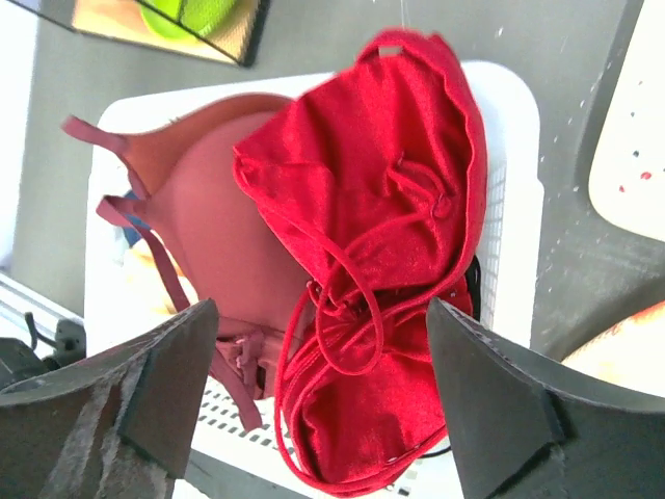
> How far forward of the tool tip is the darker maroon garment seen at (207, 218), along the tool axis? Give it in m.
0.088 metres
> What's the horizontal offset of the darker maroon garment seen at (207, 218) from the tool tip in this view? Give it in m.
Left: 0.069 metres
